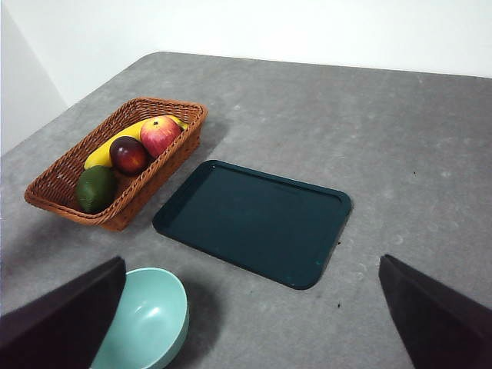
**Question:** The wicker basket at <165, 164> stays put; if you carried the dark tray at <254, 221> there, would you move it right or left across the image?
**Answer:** Left.

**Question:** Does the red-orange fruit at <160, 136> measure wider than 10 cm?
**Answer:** No.

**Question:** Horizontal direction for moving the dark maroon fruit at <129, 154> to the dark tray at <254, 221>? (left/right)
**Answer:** Right.

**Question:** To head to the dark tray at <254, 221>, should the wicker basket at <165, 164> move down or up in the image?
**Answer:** Down.

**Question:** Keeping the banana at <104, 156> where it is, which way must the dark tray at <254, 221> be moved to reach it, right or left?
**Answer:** Left.

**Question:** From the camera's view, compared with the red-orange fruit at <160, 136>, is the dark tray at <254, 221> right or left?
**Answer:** Right.

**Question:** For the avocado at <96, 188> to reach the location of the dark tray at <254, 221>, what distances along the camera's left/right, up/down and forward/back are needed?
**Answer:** 24.0 cm right, 4.7 cm down and 3.8 cm back.

